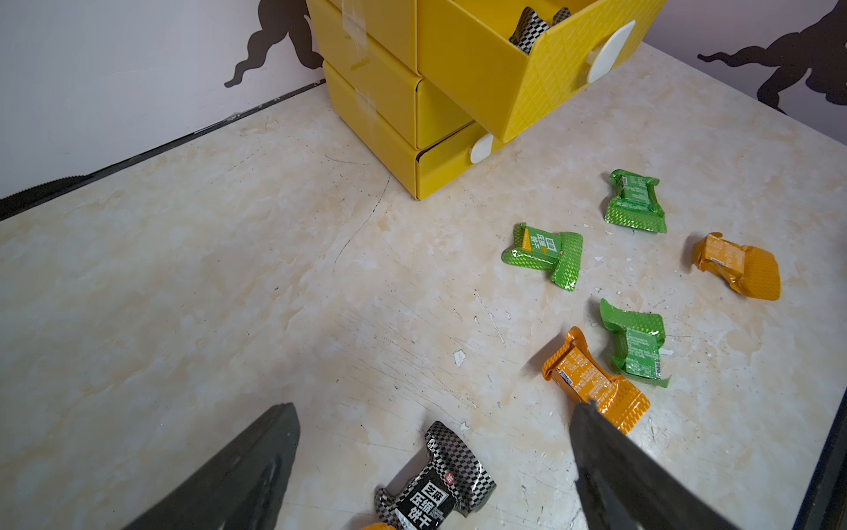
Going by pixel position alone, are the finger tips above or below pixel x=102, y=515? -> above
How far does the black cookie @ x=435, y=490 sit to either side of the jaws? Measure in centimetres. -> 0.6 cm right
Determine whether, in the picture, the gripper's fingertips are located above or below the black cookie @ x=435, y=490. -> above
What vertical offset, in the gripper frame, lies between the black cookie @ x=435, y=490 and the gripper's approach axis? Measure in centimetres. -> 16.0 cm down
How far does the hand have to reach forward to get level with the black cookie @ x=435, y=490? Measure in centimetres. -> 6.0 cm
